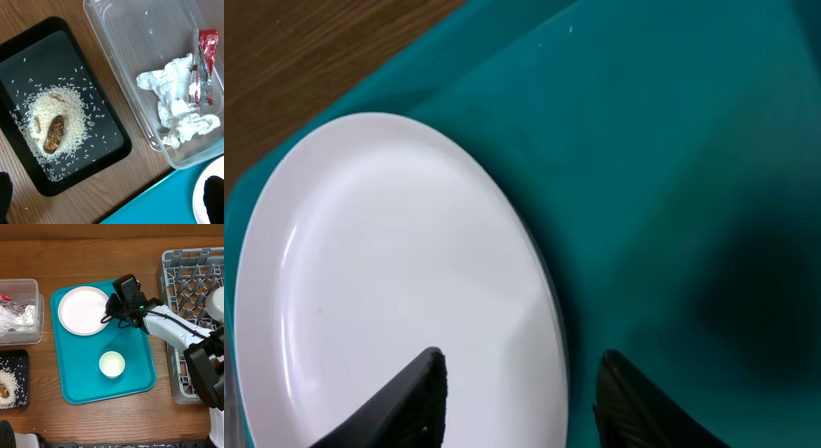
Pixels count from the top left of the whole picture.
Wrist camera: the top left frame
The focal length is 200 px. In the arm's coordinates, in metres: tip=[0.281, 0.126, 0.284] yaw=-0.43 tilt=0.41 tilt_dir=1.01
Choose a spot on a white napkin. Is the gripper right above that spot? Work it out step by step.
White napkin: pixel (173, 99)
Where the gripper would land: (99, 122)
Gap right in the picture ≈ 0.123 m
Gap up in the picture ≈ 0.044 m
Picture right, in the arm's axes = (cos(yaw), sin(yaw)) = (cos(-0.43), sin(-0.43)) = (0.909, -0.417)
Picture up, in the arm's axes = (-sin(yaw), cos(yaw)) = (0.417, 0.909)
Move = gap right × picture right + gap up × picture up = 0.123 × (0.909, -0.417) + 0.044 × (0.417, 0.909) = (0.130, -0.011) m
New position = tip + move = (0.281, 0.126) + (0.130, -0.011) = (0.411, 0.115) m
Distance to move = √(0.130² + (-0.011)²) = 0.130 m
Lined up (within 0.02 m)? 0.130 ≥ 0.02, so no
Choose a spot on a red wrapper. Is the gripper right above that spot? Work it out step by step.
Red wrapper: pixel (206, 46)
Where the gripper would land: (99, 122)
Gap right in the picture ≈ 0.176 m
Gap up in the picture ≈ 0.134 m
Picture right, in the arm's axes = (cos(yaw), sin(yaw)) = (cos(-0.43), sin(-0.43)) = (0.909, -0.417)
Picture up, in the arm's axes = (-sin(yaw), cos(yaw)) = (0.417, 0.909)
Move = gap right × picture right + gap up × picture up = 0.176 × (0.909, -0.417) + 0.134 × (0.417, 0.909) = (0.216, 0.048) m
New position = tip + move = (0.281, 0.126) + (0.216, 0.048) = (0.497, 0.174) m
Distance to move = √(0.216² + 0.048²) = 0.221 m
Lined up (within 0.02 m)? 0.221 ≥ 0.02, so no
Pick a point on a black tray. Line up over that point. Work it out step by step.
Black tray: pixel (24, 65)
Where the gripper would land: (99, 122)
Gap right in the picture ≈ -0.138 m
Gap up in the picture ≈ 0.104 m
Picture right, in the arm's axes = (cos(yaw), sin(yaw)) = (cos(-0.43), sin(-0.43)) = (0.909, -0.417)
Picture up, in the arm's axes = (-sin(yaw), cos(yaw)) = (0.417, 0.909)
Move = gap right × picture right + gap up × picture up = -0.138 × (0.909, -0.417) + 0.104 × (0.417, 0.909) = (-0.082, 0.152) m
New position = tip + move = (0.281, 0.126) + (-0.082, 0.152) = (0.199, 0.278) m
Distance to move = √((-0.082)² + 0.152²) = 0.173 m
Lined up before the move (within 0.02 m)? 0.173 ≥ 0.02, so no
